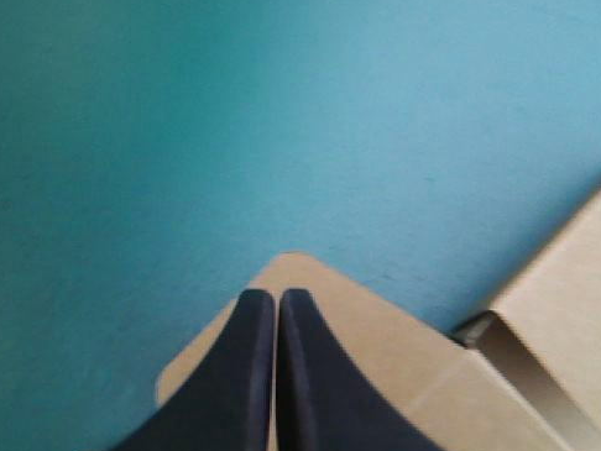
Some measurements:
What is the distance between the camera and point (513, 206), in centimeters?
43.0cm
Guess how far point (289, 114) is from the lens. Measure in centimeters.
44.7cm
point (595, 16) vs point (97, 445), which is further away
Point (595, 16)
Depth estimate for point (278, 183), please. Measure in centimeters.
43.3cm
